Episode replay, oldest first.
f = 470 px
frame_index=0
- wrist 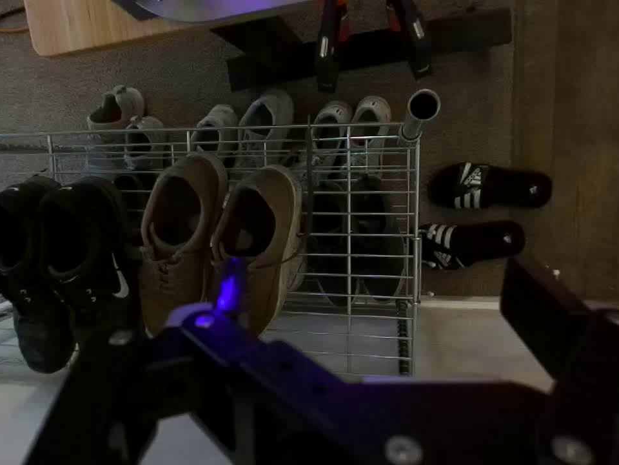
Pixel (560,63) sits 125cm from the camera.
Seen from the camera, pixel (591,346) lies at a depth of 10cm.
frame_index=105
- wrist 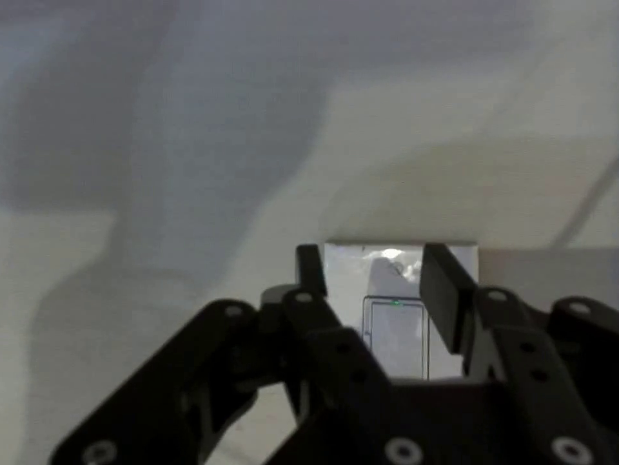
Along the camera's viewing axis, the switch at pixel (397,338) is 24cm out.
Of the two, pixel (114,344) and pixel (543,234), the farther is pixel (114,344).
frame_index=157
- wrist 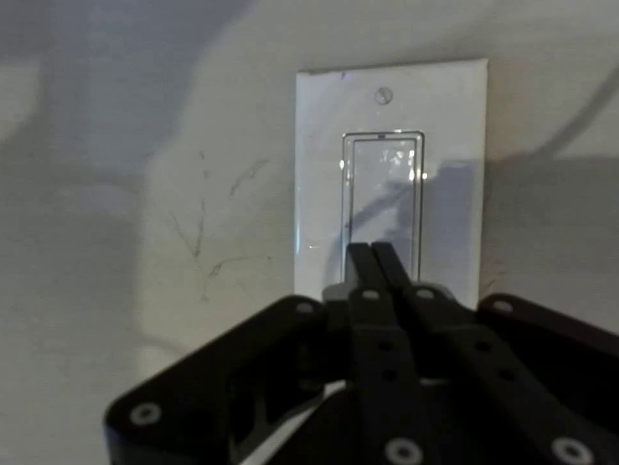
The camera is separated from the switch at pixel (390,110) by 20cm.
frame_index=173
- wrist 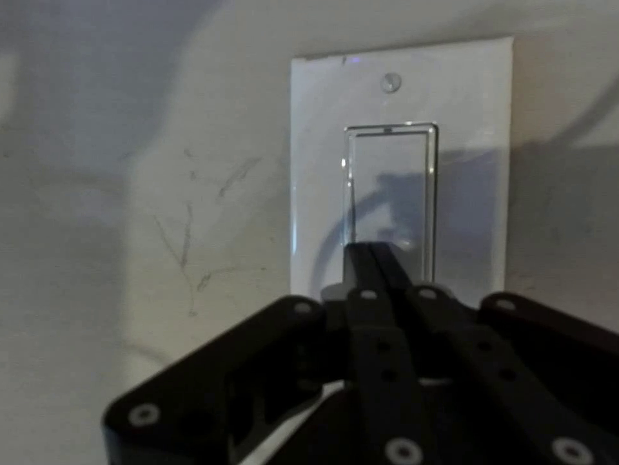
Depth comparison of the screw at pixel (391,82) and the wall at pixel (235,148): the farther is the wall.
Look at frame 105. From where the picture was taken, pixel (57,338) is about 31cm away.
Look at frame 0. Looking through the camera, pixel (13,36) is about 148cm away.
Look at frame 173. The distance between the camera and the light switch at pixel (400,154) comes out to 17cm.
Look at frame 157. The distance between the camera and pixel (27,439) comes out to 29cm.
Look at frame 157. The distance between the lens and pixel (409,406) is 8cm.
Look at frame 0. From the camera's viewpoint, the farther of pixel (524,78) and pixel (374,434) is pixel (524,78).
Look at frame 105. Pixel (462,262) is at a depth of 24cm.
